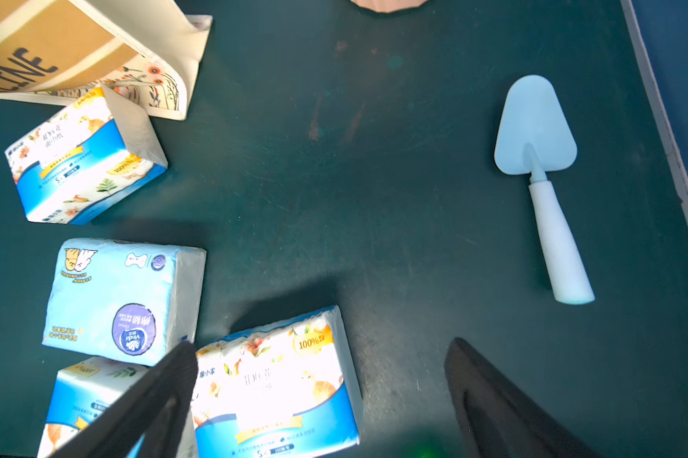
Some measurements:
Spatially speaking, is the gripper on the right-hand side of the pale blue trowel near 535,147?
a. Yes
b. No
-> b
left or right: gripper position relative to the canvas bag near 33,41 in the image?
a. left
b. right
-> b
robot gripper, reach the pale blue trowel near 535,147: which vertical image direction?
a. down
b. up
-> b
